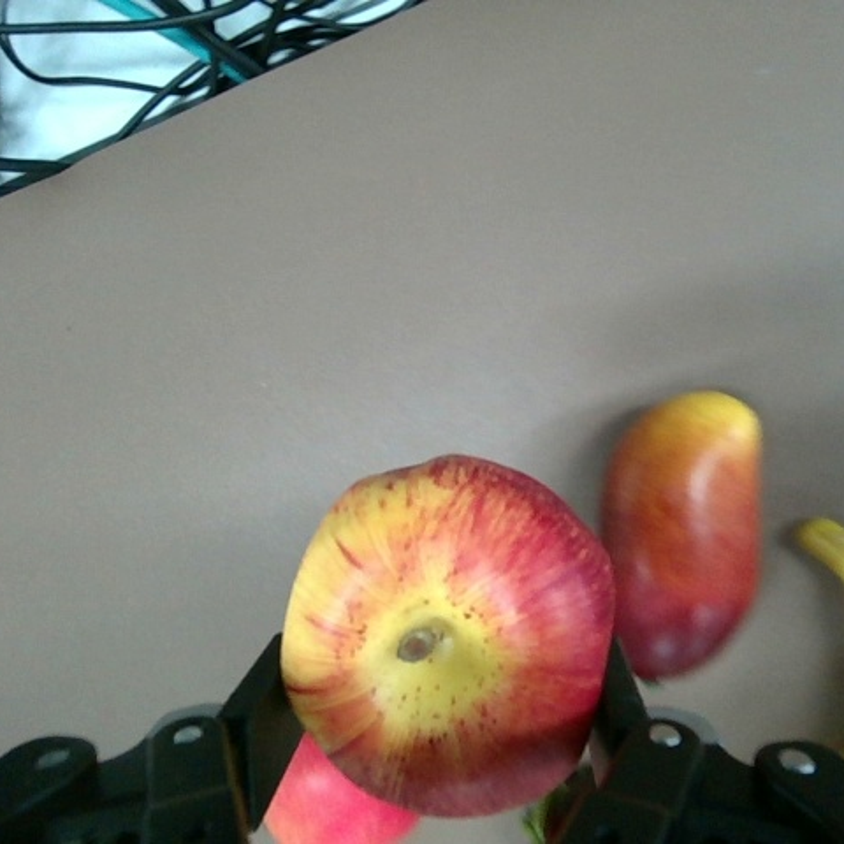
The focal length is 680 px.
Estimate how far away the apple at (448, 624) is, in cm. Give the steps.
True span ≈ 6.7 cm
Opposite edges: (408, 808), (485, 461)
Span in the image = √((485 − 408)² + (808 − 461)²) = 355 px
Depth = focal length × true span / span in the image = 680 × 6.7 / 355 = 12.8 cm
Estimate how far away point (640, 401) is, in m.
0.312
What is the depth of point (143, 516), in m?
0.367
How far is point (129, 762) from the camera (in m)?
0.112
